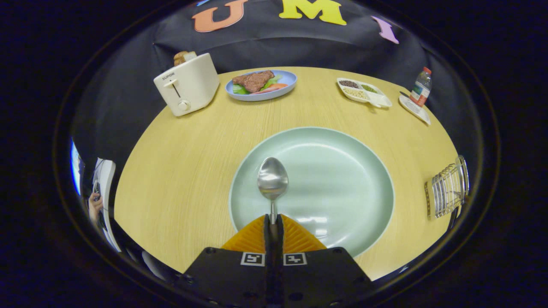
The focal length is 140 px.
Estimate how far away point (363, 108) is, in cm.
28.2
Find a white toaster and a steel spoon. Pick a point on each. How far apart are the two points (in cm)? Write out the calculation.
White toaster: pixel (187, 84), depth ≈ 21.6 cm
Steel spoon: pixel (272, 179), depth ≈ 16.1 cm
Offset in the image plane ≈ 29.9 cm
Depth offset = 21.6 − 16.1 = 5.5 cm
Distance = √(offset in the image plane² + depth offset²) = √(29.9² + 5.5²) = 30.4 cm
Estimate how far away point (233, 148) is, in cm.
22.3
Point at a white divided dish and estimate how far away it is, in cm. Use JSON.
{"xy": [363, 91], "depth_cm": 30.3}
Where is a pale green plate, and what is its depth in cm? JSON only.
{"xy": [342, 188], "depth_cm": 16.5}
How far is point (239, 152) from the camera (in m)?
0.217
